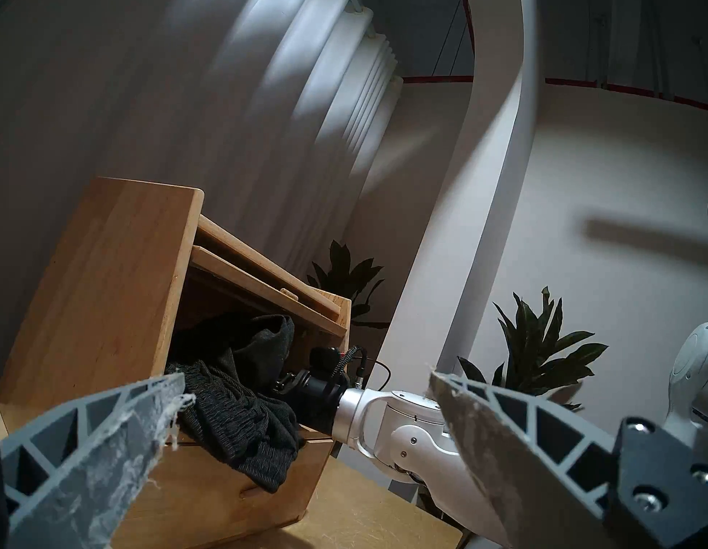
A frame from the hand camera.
Query: Please give distance of the light-wood cabinet located at (99, 300) from the spot at (344, 532). Tell me briefly.
Result: I'd say 0.561 m.
Query: If you measured straight from the spot at (155, 84) to the spot at (525, 254) with a ruler, what would you get? Tell me briefly.
Result: roughly 1.770 m
Query: how far apart the spot at (175, 501) and the spot at (149, 52)
Tell me briefly.
Result: Just about 1.226 m.
Query: Distance of the spot at (119, 302) from camera < 0.48 m?
Result: Yes.
Query: Which of these two is further from the camera: the spot at (149, 52), the light-wood cabinet located at (99, 300)? Tell me briefly.
Result: The spot at (149, 52) is further away.
Query: How far is the spot at (175, 501) from where the picture was taken? Tell me briefly.
Result: Somewhere near 0.322 m.
